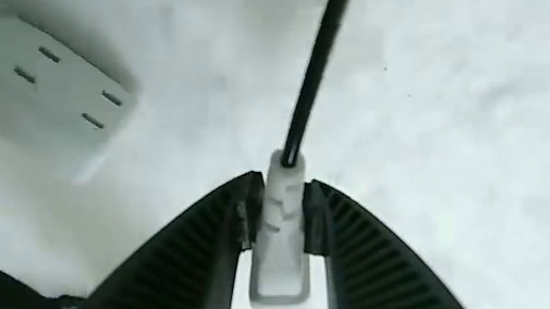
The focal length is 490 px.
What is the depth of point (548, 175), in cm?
16.9
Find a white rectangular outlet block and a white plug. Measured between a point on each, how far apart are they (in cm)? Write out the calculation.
White rectangular outlet block: pixel (16, 79), depth ≈ 13.9 cm
White plug: pixel (280, 275), depth ≈ 12.6 cm
Gap in the image plane ≈ 9.1 cm
Depth gap = 13.9 - 12.6 = 1.3 cm
Total distance = √(gap in the image plane² + depth gap²) = √(9.1² + 1.3²) = 9.2 cm
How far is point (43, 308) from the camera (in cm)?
25.6
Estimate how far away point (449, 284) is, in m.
0.213
